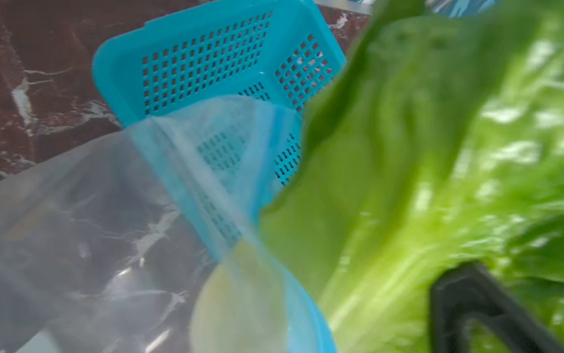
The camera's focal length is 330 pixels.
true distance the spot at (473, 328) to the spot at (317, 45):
15.0 inches.
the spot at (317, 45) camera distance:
16.7 inches.
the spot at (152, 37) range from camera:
12.1 inches.
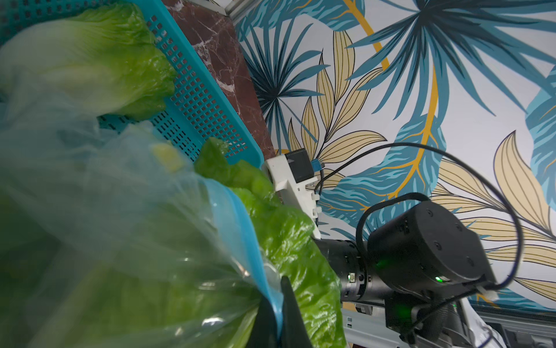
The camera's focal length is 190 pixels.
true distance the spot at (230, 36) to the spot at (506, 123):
28.4 inches.
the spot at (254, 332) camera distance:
2.5 inches.
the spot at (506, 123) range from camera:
16.5 inches.
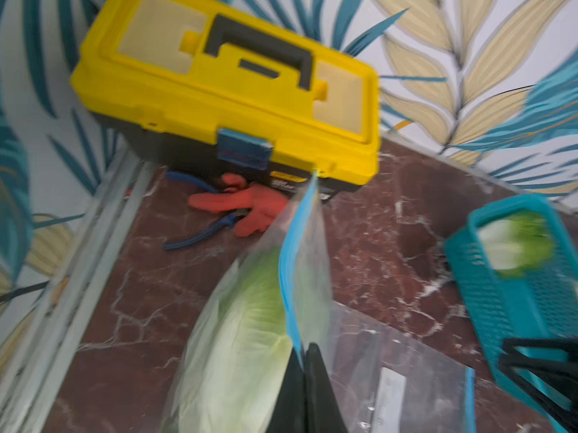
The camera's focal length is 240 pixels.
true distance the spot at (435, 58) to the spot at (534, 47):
5.8 inches.
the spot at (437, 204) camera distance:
21.5 inches.
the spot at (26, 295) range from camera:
13.5 inches.
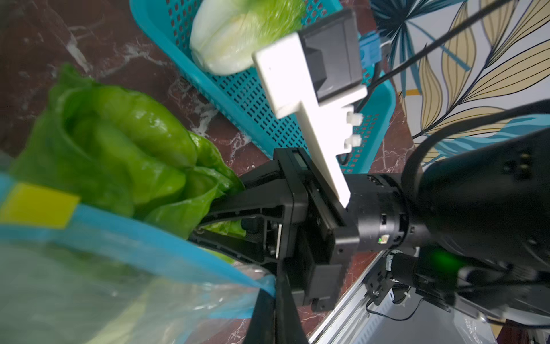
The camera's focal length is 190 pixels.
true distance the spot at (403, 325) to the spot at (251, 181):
24.6 inches.
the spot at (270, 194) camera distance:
4.5 inches.
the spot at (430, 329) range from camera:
21.4 inches.
